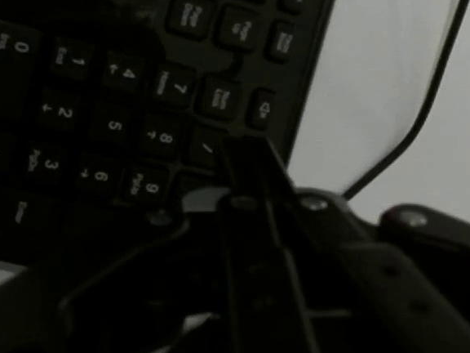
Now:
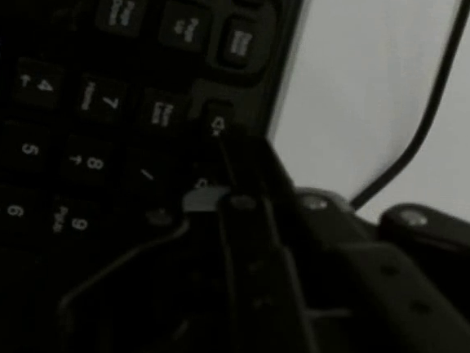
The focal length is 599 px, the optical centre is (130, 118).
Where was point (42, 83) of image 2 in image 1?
[126, 72]
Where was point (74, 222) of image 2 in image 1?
[148, 186]
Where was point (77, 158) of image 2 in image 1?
[152, 134]
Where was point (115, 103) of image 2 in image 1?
[184, 89]
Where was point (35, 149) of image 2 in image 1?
[119, 125]
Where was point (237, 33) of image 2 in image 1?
[282, 34]
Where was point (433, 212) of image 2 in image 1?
on the gripper
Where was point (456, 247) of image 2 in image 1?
on the gripper
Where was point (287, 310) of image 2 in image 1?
on the gripper
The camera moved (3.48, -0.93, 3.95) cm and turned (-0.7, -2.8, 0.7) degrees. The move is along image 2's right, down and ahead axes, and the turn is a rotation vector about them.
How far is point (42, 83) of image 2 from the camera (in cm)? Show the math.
Same point in image 1: (126, 72)
Lens distortion: small
Corrected for the turn = (126, 72) rotated by (0.7, 2.8, -0.7) degrees = (155, 64)
Shift in x = 155 − 42 = 113 px
Pixels from centre = 155 − 130 = 25 px
Depth = (focal length × move right − pixels from centre × move ahead) / shift = (599 × 3.48 − 25 × 3.95) / 113 = (2084.52 − 98.75) / 113 = 1985.77 / 113 = 17.6 cm
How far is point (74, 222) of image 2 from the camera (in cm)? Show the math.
Same point in image 1: (148, 186)
Lens distortion: small
Corrected for the turn = (148, 186) rotated by (0.7, 2.8, -0.7) degrees = (178, 178)
Shift in x = 178 − 74 = 104 px
Pixels from centre = 178 − 130 = 48 px
Depth = (focal length × move right − pixels from centre × move ahead) / shift = (599 × 3.48 − 48 × 3.95) / 104 = (2084.52 − 189.6) / 104 = 1894.92 / 104 = 18.2 cm
